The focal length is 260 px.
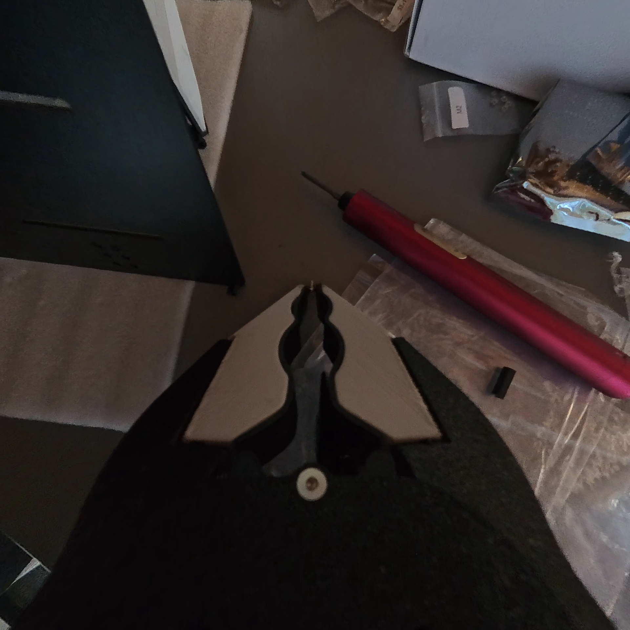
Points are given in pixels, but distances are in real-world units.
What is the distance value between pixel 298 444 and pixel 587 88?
248 mm

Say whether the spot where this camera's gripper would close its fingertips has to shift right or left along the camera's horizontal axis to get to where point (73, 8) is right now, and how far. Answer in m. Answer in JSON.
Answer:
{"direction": "left", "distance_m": 0.050}

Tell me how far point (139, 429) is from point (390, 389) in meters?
0.07

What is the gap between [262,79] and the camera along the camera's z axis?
0.19 m

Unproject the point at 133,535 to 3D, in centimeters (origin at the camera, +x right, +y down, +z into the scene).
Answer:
(-3.1, 3.7, 4.5)

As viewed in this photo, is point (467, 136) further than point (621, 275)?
Yes

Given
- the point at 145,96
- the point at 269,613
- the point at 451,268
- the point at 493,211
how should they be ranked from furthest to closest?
the point at 493,211 > the point at 451,268 > the point at 145,96 > the point at 269,613

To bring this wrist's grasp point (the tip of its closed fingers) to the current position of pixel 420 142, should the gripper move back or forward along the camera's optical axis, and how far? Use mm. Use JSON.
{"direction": "forward", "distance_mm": 19}

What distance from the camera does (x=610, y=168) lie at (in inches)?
5.17

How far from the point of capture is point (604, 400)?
131mm

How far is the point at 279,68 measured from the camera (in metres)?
0.19

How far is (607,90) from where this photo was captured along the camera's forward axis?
0.485ft

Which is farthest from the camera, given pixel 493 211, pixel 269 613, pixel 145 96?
pixel 493 211

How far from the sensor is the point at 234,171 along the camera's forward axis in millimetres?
175

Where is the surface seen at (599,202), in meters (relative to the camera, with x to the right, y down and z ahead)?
(0.147, -0.058, 0.137)

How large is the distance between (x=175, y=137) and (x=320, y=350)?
0.11 metres

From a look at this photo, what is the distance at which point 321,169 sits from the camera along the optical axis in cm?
17.1

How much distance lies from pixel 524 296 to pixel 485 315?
0.062 ft

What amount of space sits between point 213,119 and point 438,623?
247 mm

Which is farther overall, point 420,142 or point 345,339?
point 420,142

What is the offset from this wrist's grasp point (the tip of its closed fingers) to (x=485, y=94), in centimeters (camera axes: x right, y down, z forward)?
(11.3, -13.0, 2.2)

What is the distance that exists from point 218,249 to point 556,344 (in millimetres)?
167

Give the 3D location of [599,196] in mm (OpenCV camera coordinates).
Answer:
(148, -61, 137)

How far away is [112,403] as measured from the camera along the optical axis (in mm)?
146

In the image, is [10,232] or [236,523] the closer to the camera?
[236,523]

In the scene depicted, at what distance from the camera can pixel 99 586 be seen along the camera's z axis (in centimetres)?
4.0

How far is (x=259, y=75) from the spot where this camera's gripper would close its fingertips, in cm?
16.6
